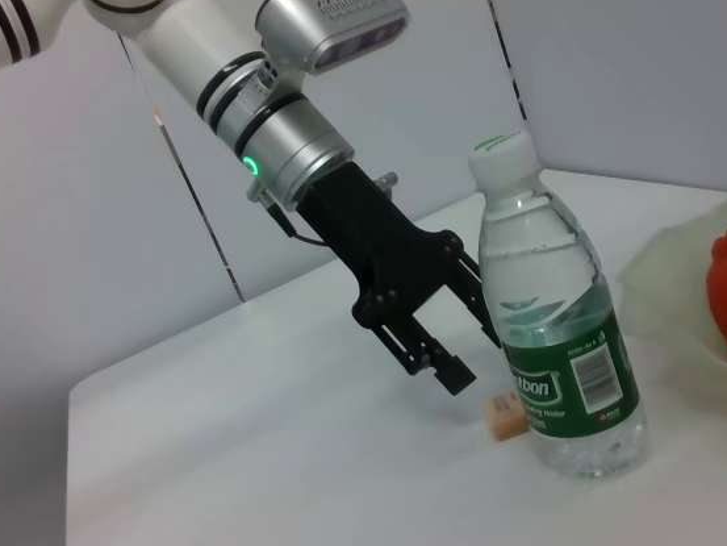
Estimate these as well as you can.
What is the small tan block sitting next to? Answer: It is on the white table next to the base of the plastic water bottle.
How much distance separates the camera from point 593,96? Answer: 32.2 in.
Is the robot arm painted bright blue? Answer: No, white and silver
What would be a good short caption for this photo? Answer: Robot gripper beside a water bottle
